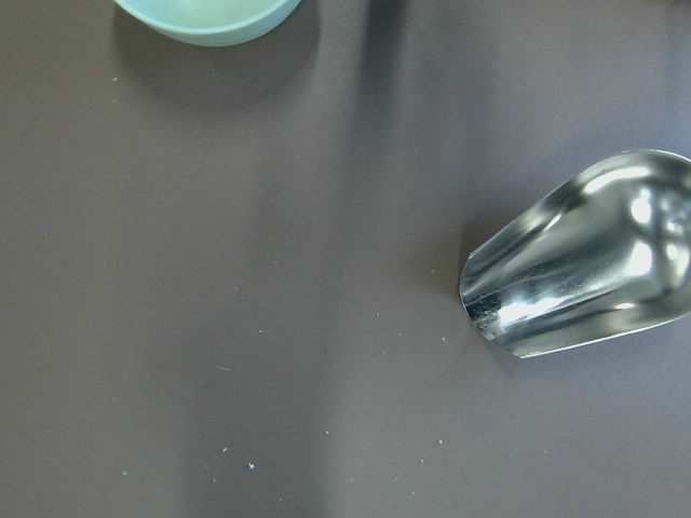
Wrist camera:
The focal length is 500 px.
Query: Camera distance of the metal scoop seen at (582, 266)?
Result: 0.29 m
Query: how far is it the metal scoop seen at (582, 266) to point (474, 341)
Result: 0.08 m
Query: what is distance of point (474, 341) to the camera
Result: 0.31 m
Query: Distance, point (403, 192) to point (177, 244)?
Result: 0.15 m
